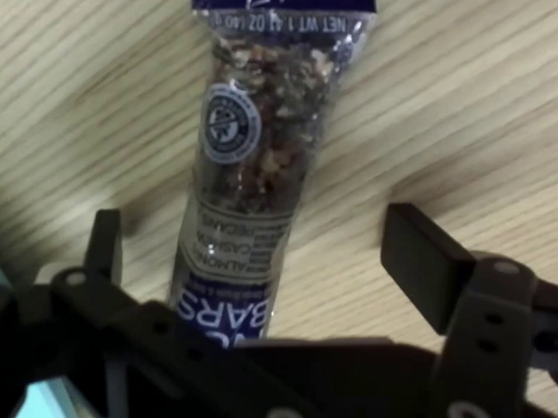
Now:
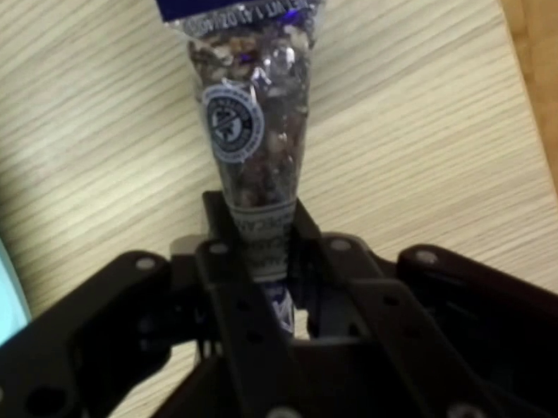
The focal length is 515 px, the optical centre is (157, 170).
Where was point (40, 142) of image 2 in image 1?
[82, 205]
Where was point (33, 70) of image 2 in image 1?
[69, 115]
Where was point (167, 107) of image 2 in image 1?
hidden
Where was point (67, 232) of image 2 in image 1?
hidden
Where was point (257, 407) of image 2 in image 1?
on the gripper
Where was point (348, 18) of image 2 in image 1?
[500, 20]
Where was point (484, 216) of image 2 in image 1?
out of view
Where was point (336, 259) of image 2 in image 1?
on the gripper
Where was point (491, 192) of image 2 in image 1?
out of view
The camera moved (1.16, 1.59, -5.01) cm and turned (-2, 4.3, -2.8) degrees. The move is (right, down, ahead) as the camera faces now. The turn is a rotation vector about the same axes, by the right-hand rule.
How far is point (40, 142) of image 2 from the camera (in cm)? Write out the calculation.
Match in image 1: (82, 205)
Lens distortion: small
With the camera's turn undone = (82, 205) rotated by (2, -4.3, 2.8) degrees = (41, 183)
Shift in y = 183 - 142 = 41 px
Pixels from centre = 183 - 170 = 13 px
Depth = (focal length * move down - pixels from centre * move ahead) / shift = (515 * 1.59 - 13 * (-5.01)) / 41 = (818.85 - (-65.13)) / 41 = 883.98 / 41 = 21.6 cm
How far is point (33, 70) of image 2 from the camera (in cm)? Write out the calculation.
Match in image 1: (69, 115)
Lens distortion: small
With the camera's turn undone = (69, 115) rotated by (2, -4.3, 2.8) degrees = (31, 90)
Shift in y = 90 - 70 = 20 px
Pixels from centre = 90 - 170 = -80 px
Depth = (focal length * move down - pixels from centre * move ahead) / shift = (515 * 1.59 - (-80) * (-5.01)) / 20 = (818.85 - 400.8) / 20 = 418.05 / 20 = 20.9 cm
